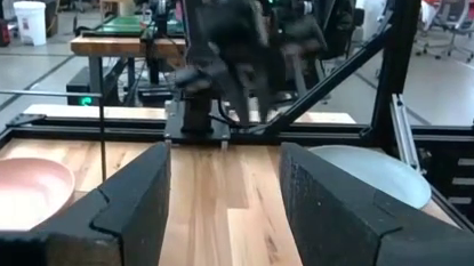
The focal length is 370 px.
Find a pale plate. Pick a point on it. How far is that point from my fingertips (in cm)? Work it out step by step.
Where the fingertips would meet: at (230, 160), depth ~ 11.0 cm
Pale plate: at (370, 166), depth ~ 60.7 cm
Forward = object depth - fingertip depth = 60.7 - 11.0 = 49.7 cm
Right of the fingertips ~ 27.7 cm
Down from the fingertips ~ 9.7 cm
Distance = sqrt(forward**2 + right**2 + down**2) = sqrt(49.7**2 + 27.7**2 + 9.7**2) = 57.7 cm
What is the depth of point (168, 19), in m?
1.730
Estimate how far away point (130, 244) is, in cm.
6.1
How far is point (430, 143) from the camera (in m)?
0.700
